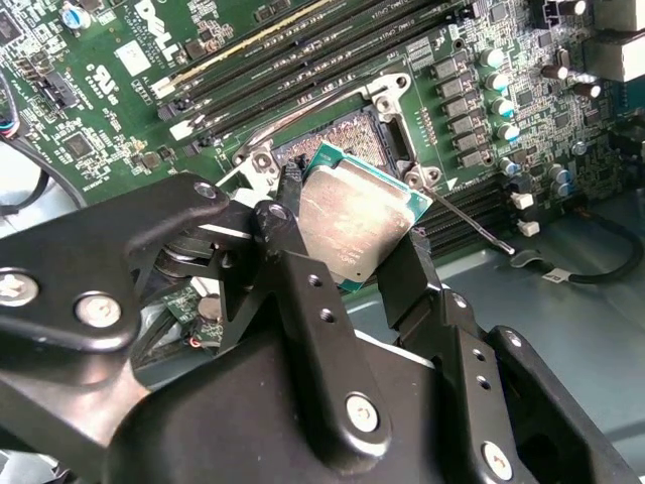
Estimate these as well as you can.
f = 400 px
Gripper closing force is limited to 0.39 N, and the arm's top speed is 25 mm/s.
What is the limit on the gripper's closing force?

0.39 N

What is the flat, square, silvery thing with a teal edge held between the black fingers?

A computer processor (CPU).

What is the distance between the camera and the point at (219,179), in mm?

224 millimetres.

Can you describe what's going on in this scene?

A black mechanical gripper is holding a processor just in front of an open socket on a computer motherboard. Long memory slots run beside the socket, and small components and some cables are visible around the board.

Roughly how far is the cpu at (355,223) from the thin metal rod at (469,222) in the actual scene, in mm?

122 millimetres.

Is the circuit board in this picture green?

Yes, the circuit board is green.

